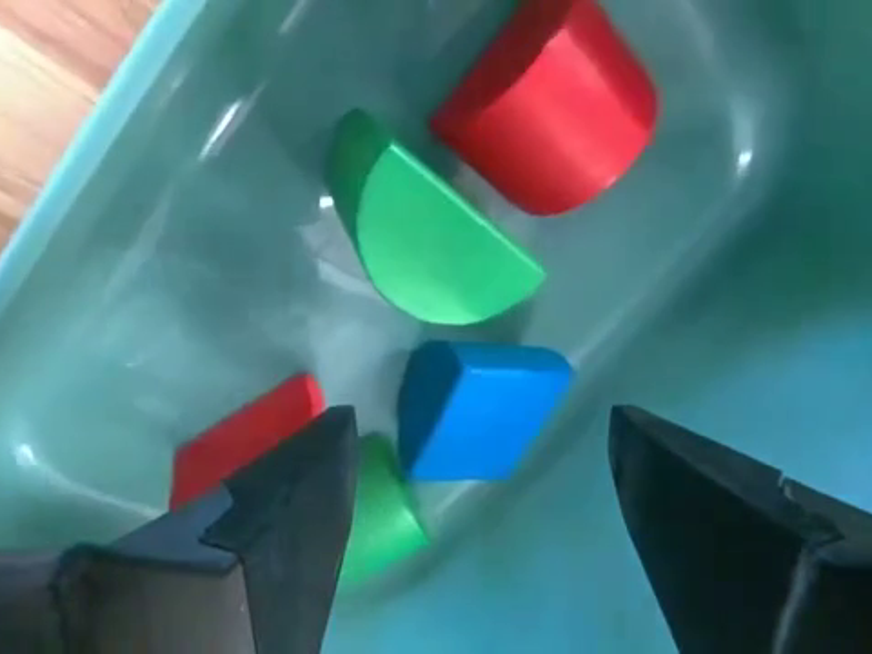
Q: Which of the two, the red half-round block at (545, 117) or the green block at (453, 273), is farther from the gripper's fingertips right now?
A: red half-round block
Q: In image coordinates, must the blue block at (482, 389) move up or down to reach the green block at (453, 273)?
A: up
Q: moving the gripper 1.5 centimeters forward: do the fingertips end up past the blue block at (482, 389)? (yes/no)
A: No.
